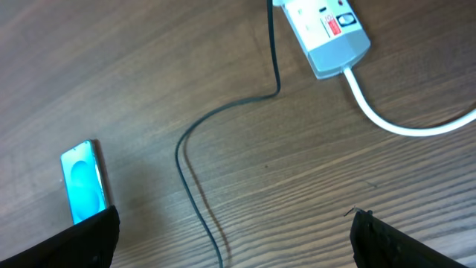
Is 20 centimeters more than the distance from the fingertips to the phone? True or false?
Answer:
false
